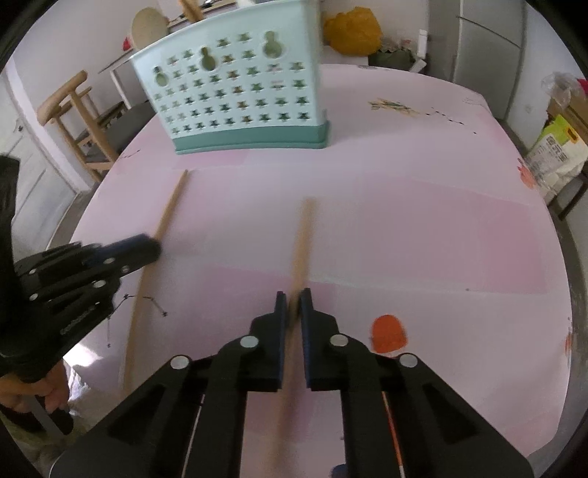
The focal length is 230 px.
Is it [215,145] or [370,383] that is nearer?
[370,383]

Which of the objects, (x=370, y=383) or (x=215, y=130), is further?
(x=215, y=130)

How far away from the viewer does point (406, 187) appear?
0.16 m

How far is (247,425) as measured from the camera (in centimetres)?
9.3

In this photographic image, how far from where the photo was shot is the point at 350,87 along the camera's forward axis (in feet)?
0.92

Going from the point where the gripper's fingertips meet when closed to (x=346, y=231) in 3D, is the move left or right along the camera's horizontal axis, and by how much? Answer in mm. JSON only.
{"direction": "right", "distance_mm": 36}

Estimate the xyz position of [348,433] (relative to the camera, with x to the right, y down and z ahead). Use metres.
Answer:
(0.015, 0.049, 0.042)

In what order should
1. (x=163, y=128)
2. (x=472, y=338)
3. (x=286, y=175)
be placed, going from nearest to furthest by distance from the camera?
(x=472, y=338)
(x=286, y=175)
(x=163, y=128)

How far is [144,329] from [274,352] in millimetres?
115

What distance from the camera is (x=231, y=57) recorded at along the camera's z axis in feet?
0.43

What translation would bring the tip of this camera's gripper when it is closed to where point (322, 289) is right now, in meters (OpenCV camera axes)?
(0.018, -0.009, 0.003)

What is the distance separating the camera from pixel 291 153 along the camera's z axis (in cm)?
20.2

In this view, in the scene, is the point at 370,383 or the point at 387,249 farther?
the point at 387,249

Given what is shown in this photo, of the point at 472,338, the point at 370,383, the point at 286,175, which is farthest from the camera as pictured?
the point at 286,175

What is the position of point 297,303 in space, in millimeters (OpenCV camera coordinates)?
(4, 35, 129)

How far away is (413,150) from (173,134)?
0.26 m

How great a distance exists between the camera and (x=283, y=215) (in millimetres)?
165

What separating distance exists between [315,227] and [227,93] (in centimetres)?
14.5

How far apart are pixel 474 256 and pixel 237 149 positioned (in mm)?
239

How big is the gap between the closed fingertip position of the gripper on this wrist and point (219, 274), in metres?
0.05

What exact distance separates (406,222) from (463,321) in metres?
0.08

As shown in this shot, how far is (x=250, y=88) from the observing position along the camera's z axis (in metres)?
0.16

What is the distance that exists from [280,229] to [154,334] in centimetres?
11.9

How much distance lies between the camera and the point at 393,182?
16.8cm

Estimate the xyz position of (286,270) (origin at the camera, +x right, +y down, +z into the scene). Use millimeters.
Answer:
(-3, 17, 142)

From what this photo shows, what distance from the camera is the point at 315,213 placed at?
162 mm

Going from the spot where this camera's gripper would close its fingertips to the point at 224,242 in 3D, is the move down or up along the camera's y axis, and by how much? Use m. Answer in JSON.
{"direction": "up", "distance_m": 0.037}
